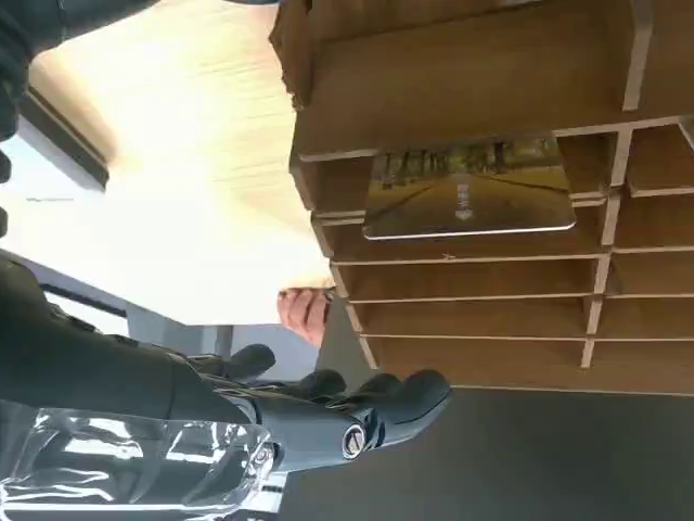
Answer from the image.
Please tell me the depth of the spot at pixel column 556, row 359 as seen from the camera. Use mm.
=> 226 mm
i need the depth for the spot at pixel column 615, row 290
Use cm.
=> 18.4 cm
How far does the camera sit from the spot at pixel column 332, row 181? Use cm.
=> 18.2 cm
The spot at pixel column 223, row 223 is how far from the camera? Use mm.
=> 408 mm
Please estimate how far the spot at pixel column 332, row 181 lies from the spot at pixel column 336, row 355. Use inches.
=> 8.7 in
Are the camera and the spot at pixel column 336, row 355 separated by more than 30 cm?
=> Yes
